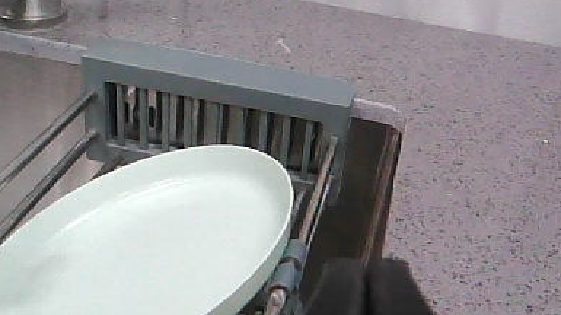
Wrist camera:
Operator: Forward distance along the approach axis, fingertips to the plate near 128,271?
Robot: Roughly 25.2 cm ahead of the tips.
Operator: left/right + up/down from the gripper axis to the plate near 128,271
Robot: It's 13.4 cm left and 15.1 cm down.
